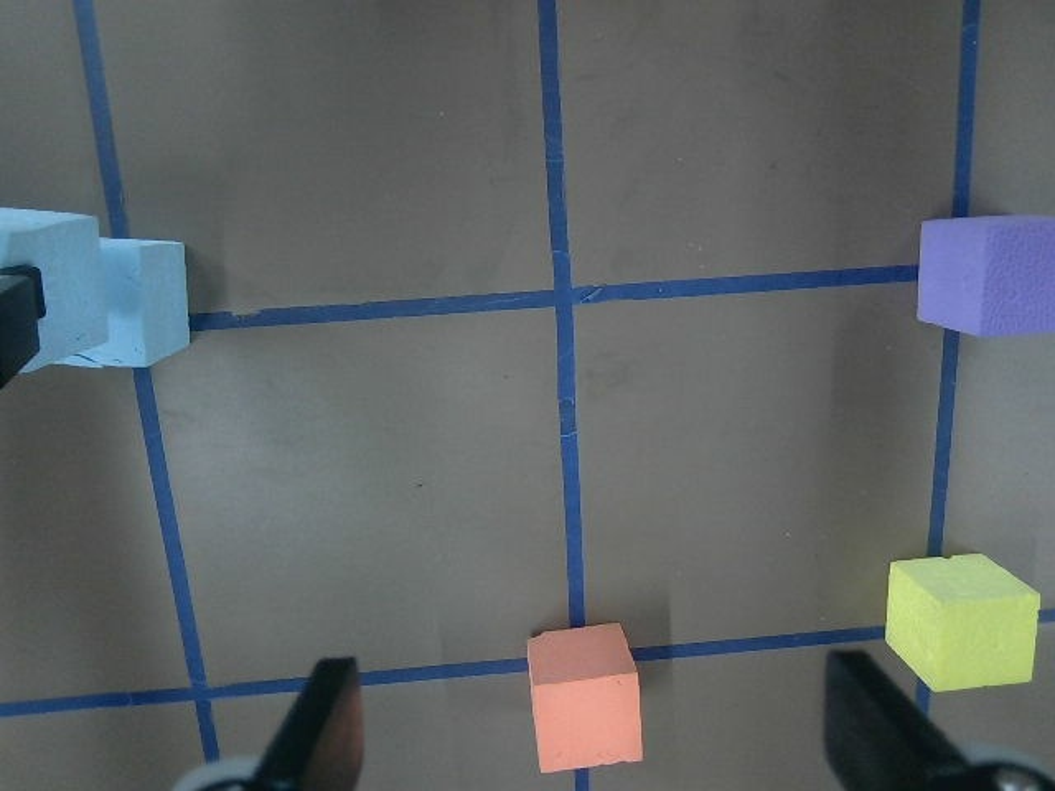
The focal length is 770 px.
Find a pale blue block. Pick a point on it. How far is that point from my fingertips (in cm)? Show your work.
Where the fingertips would meet: at (587, 671), depth: about 16.0 cm
Pale blue block: at (144, 271), depth: about 37.8 cm
Forward = object depth - fingertip depth = 37.8 - 16.0 = 21.8 cm
Right of the fingertips: about -20.2 cm
Down from the fingertips: about -11.9 cm
Distance = sqrt(forward^2 + right^2 + down^2) = sqrt(21.8^2 + (-20.2)^2 + (-11.9)^2) = 32.0 cm
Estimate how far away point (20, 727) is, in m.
0.491
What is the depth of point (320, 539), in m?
0.473
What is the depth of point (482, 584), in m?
0.486
